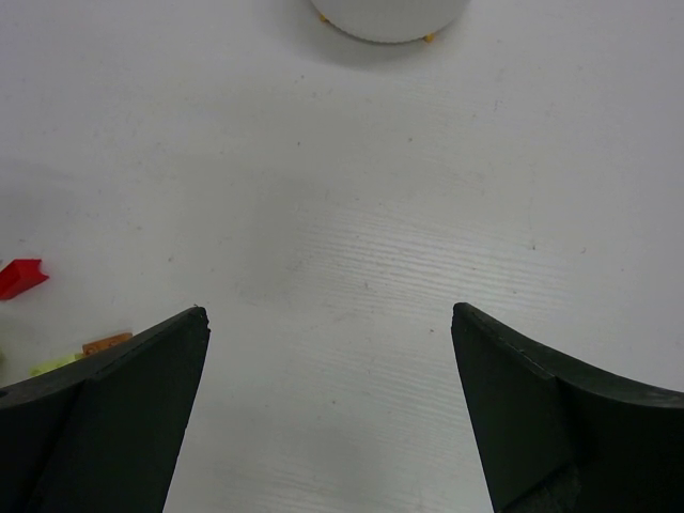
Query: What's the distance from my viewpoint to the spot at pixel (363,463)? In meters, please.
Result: 0.286 meters.
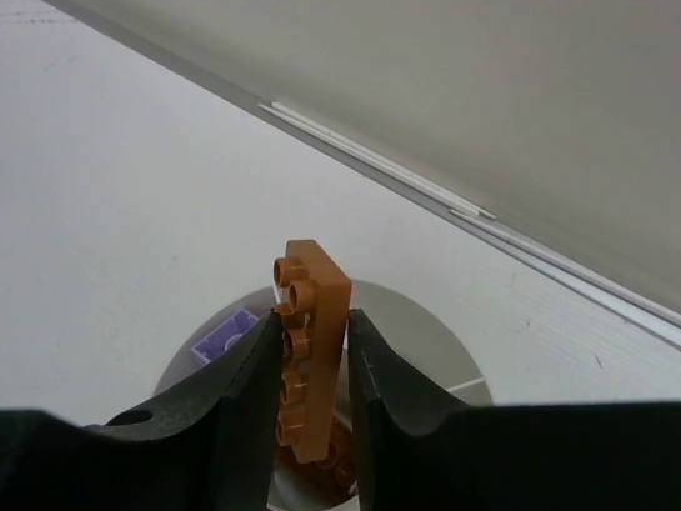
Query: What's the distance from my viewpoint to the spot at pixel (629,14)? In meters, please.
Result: 0.226 meters.
